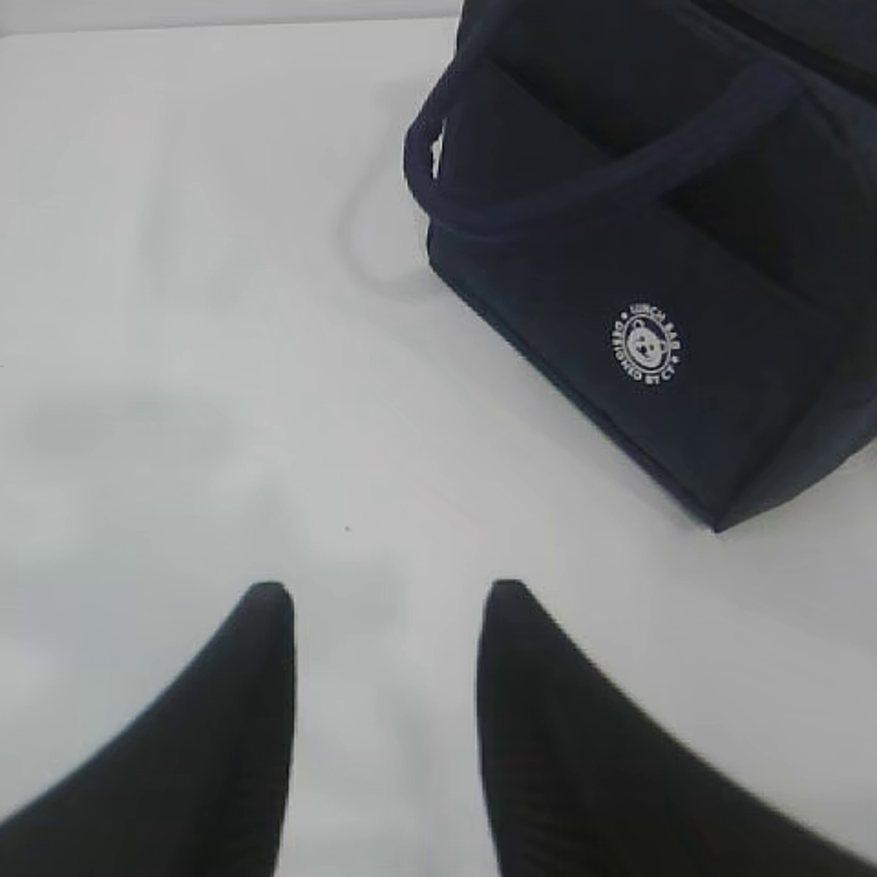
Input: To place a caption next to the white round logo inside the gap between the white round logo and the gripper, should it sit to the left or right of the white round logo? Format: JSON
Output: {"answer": "left"}
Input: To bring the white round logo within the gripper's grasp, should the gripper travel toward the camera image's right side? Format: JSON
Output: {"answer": "yes"}
